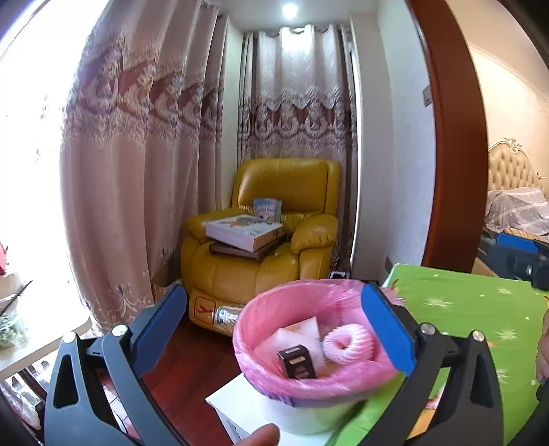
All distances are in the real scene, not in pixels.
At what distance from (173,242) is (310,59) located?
6.251 feet

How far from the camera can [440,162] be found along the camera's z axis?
1.977ft

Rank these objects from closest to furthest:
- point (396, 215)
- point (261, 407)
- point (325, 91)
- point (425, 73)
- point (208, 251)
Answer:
1. point (261, 407)
2. point (425, 73)
3. point (208, 251)
4. point (396, 215)
5. point (325, 91)

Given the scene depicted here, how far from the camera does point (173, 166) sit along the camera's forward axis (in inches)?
45.83

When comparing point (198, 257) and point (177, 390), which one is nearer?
point (177, 390)

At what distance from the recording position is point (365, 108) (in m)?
1.328

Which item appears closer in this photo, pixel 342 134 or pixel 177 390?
pixel 177 390

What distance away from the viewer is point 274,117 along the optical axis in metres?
1.769

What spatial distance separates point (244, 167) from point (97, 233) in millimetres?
1311

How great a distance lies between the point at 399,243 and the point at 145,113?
1.655m

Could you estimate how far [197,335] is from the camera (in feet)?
3.574

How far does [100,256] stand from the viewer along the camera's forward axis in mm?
697

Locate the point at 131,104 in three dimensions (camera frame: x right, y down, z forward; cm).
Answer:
(-70.3, -59.8, 73.4)

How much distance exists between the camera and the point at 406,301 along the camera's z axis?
0.351 meters

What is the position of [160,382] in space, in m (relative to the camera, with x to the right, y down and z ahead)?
(-0.558, 0.763, 0.705)

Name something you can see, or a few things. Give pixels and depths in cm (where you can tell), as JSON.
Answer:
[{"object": "green cloth", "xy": [480, 308]}, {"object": "foam net", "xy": [348, 344]}, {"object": "yellow armchair", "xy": [261, 240], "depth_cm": 105.8}]

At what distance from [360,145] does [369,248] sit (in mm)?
821

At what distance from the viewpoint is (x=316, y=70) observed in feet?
4.889
